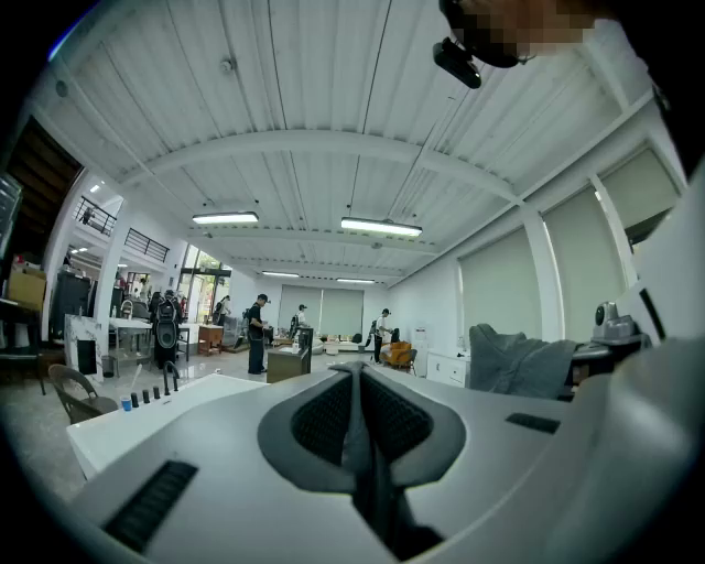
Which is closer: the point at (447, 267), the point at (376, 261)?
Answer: point at (447, 267)
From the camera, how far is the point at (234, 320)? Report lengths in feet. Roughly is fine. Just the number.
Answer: 15
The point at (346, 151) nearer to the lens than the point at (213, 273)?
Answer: Yep
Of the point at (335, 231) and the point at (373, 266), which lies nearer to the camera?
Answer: point at (335, 231)
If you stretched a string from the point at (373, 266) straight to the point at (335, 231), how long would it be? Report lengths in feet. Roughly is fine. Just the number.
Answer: 7
